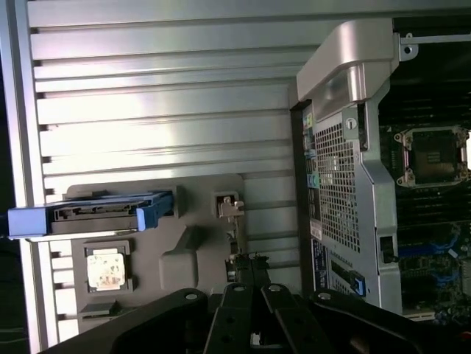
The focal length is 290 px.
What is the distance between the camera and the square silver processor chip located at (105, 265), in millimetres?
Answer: 341 millimetres.
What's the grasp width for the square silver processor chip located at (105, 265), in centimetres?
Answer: 4.3 centimetres.
